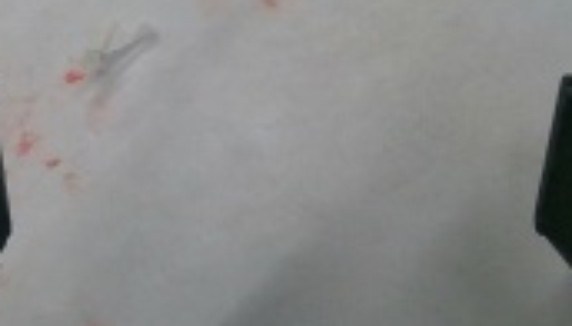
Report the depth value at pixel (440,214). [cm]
11.8 centimeters
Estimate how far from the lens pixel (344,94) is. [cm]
13.3 centimeters
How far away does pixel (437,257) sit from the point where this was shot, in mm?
115 millimeters
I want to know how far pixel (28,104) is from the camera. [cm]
15.1 centimeters
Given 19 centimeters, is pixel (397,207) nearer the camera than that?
Yes
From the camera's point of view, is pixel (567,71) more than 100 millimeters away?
Yes
